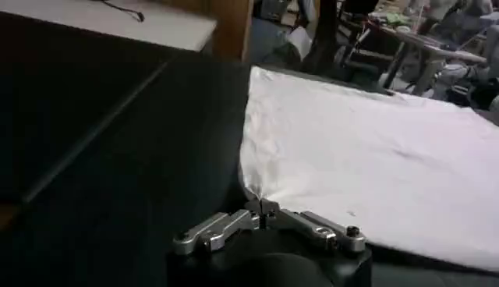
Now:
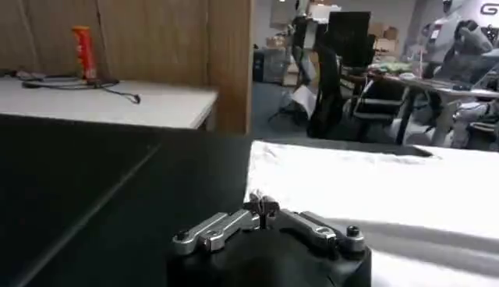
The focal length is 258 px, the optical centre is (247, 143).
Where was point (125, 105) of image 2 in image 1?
[129, 21]
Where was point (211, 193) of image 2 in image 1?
[216, 100]
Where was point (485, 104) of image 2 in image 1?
[466, 67]
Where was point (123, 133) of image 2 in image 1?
[135, 47]
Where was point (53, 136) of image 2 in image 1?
[72, 41]
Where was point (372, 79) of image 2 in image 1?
[369, 29]
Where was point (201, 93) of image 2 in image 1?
[202, 19]
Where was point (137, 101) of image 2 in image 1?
[140, 19]
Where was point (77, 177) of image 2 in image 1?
[106, 76]
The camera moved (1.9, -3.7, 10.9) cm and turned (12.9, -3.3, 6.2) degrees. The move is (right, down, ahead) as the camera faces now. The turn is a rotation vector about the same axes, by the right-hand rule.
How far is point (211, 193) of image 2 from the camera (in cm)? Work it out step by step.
In image 1: (216, 100)
Lens distortion: small
With the camera's turn undone = (216, 100) rotated by (-12.9, 3.3, -6.2) degrees = (230, 161)
Disparity in y = 161 - 193 = -32 px
Pixels from centre = 161 - 143 = 18 px
Depth = (focal length * move down - pixels from centre * move ahead) / disparity = (258 * (-3.7) - 18 * 10.9) / (-32) = (-954.6 - 196.2) / (-32) = -1150.8 / (-32) = 36.0 cm
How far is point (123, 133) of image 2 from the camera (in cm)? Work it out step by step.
In image 1: (135, 47)
Lens distortion: small
With the camera's turn undone = (135, 47) rotated by (-12.9, 3.3, -6.2) degrees = (151, 121)
Disparity in x = 151 - 123 = 28 px
Pixels from centre = 151 - 247 = -96 px
Depth = (focal length * move right - pixels from centre * move ahead) / disparity = (258 * 1.9 - (-96) * 10.9) / 28 = (490.2 - (-1046.4)) / 28 = 1536.6 / 28 = 54.9 cm
